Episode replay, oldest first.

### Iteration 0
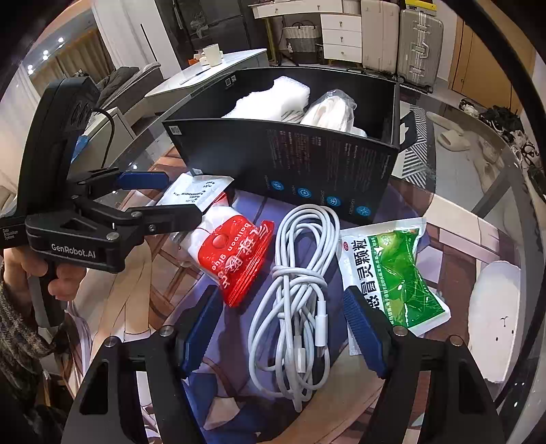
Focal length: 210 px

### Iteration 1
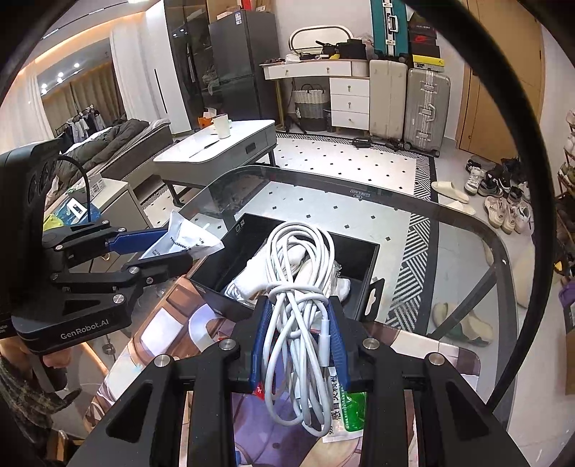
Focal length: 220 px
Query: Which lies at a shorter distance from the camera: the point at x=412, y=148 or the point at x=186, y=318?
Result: point at x=186, y=318
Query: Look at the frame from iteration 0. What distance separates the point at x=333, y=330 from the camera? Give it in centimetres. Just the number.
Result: 11.6
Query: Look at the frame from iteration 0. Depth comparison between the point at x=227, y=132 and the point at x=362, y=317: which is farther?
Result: point at x=227, y=132
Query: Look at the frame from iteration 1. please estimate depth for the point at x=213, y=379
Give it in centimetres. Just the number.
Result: 5.8
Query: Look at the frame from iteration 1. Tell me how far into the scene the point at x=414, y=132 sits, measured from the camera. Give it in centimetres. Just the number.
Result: 140.2
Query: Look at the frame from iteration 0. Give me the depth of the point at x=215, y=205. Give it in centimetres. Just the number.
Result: 14.7
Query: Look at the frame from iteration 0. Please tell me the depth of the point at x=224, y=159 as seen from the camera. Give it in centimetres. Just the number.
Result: 14.9
